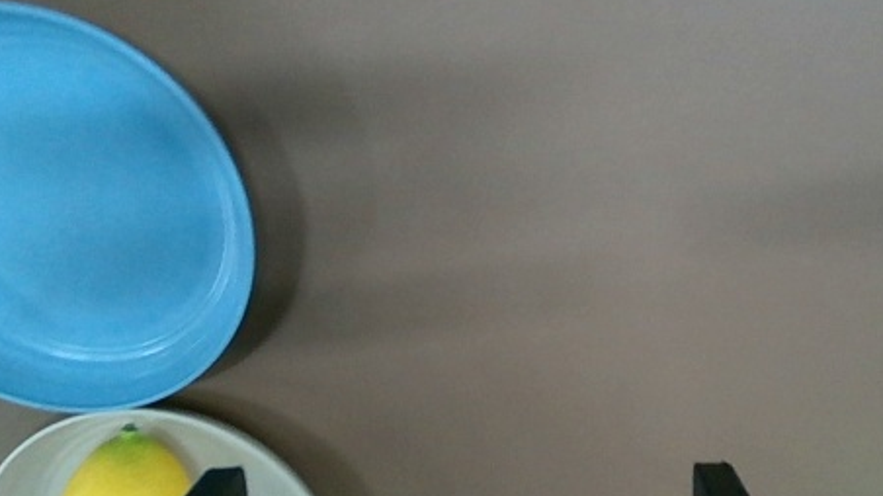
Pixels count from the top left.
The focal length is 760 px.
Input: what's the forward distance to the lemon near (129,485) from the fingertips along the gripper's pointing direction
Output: 191 millimeters
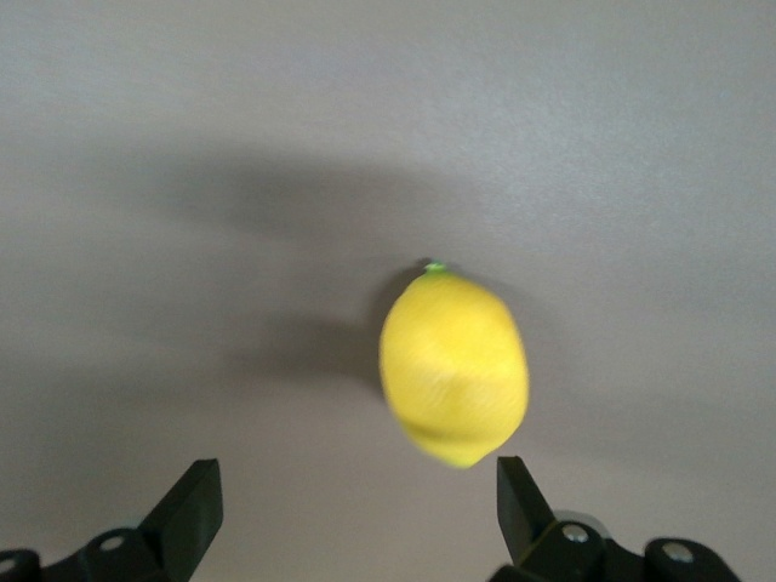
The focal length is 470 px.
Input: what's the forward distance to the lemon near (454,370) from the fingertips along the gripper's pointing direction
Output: 19 millimeters
